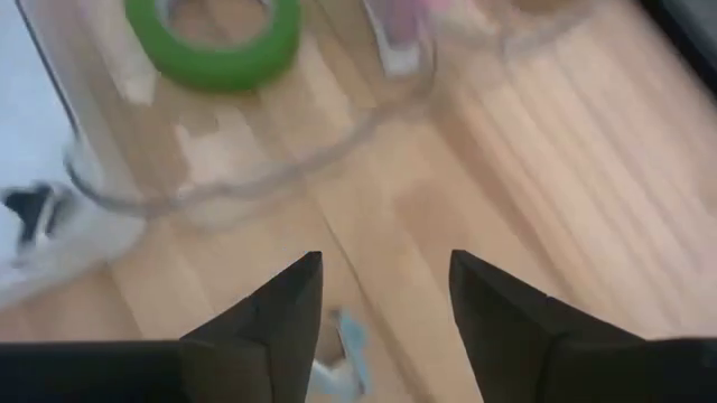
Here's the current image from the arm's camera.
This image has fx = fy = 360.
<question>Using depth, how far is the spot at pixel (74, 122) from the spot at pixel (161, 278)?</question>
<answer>Approximately 0.124 metres</answer>
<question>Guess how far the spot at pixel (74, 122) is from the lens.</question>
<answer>Approximately 0.244 metres</answer>
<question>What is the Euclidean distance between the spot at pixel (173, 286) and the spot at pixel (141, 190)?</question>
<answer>Approximately 0.067 metres</answer>
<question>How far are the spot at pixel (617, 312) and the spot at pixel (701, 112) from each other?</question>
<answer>Approximately 0.224 metres</answer>
